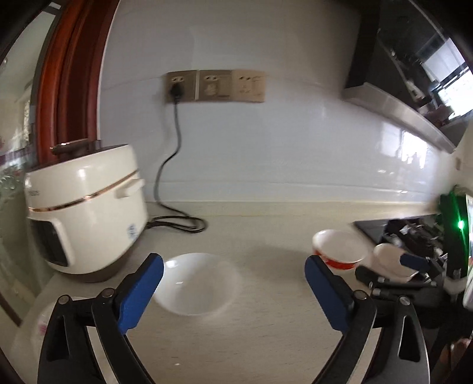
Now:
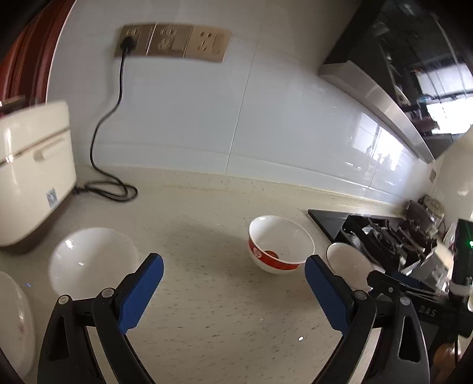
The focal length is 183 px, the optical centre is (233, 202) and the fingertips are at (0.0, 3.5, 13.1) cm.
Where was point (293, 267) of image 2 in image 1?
[351, 266]
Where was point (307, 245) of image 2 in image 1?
[359, 248]
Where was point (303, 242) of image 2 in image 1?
[356, 247]
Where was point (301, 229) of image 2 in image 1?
[351, 238]
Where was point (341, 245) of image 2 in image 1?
[385, 245]
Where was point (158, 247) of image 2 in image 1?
[238, 266]
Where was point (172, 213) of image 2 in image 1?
[244, 237]
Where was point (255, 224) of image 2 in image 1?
[316, 238]
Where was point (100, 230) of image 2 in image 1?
[194, 254]
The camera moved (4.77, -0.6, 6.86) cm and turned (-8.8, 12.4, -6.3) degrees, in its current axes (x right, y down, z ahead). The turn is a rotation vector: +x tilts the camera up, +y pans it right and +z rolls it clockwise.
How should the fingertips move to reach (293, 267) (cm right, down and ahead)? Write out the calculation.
In image 1: (351, 266)
Lens distortion: too large to triangulate
Depth by eye ≈ 23.1 cm
Right of the camera ≈ 8.2 cm
Down from the camera ≈ 8.9 cm
From the fingertips = (right, down, depth) - fingertips = (8.2, 8.9, 23.1) - (0.0, 3.5, 13.1) = (8.2, 5.4, 10.0) cm
Between the fingers? no
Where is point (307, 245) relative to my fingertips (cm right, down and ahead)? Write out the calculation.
In image 1: (359, 248)
Lens distortion: too large to triangulate
Depth by eye ≈ 27.2 cm
Right of the camera ≈ 11.8 cm
Down from the camera ≈ 6.8 cm
From the fingertips = (right, down, depth) - fingertips = (11.8, 6.8, 27.2) - (0.0, 3.5, 13.1) = (11.8, 3.3, 14.1) cm
Between the fingers? no
